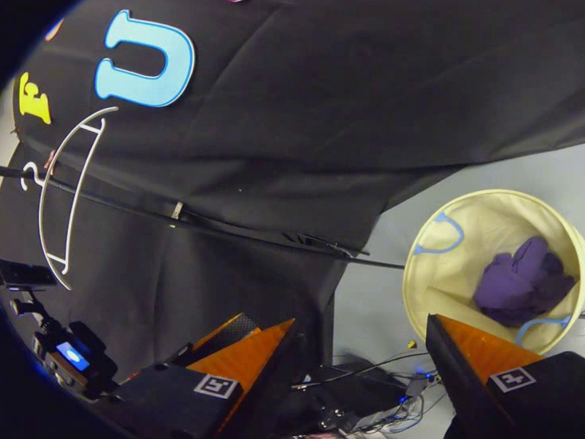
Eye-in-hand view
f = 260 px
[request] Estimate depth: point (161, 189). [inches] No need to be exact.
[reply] 33
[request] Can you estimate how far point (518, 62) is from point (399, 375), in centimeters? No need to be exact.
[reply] 116
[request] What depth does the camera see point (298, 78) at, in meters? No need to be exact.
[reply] 0.47
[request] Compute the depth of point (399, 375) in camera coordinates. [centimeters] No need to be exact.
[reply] 74
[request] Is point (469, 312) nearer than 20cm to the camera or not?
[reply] no
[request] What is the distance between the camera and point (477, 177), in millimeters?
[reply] 777
